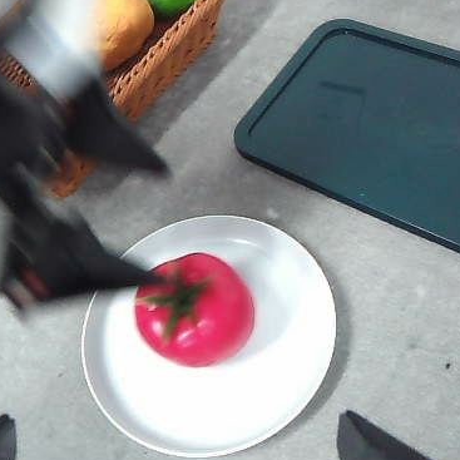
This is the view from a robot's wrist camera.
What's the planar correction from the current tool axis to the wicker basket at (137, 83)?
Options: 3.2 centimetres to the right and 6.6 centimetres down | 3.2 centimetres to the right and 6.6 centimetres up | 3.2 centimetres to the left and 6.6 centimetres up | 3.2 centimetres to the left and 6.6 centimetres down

3.2 centimetres to the left and 6.6 centimetres up

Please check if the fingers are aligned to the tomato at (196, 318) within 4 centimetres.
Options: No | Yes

No

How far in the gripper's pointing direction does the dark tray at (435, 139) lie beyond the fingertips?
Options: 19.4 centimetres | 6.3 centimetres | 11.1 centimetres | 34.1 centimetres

34.1 centimetres

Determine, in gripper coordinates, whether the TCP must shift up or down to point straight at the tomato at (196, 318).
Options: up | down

down

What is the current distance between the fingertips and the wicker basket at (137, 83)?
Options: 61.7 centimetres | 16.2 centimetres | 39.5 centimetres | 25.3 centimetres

39.5 centimetres

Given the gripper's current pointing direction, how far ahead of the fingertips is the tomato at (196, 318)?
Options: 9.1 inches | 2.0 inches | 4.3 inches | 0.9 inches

9.1 inches

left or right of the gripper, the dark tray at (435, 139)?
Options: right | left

right

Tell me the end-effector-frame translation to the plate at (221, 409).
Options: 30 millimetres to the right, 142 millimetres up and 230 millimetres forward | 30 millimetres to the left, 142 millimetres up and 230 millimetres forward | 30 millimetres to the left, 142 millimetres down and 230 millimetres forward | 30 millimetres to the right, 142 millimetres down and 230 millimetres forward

30 millimetres to the right, 142 millimetres down and 230 millimetres forward

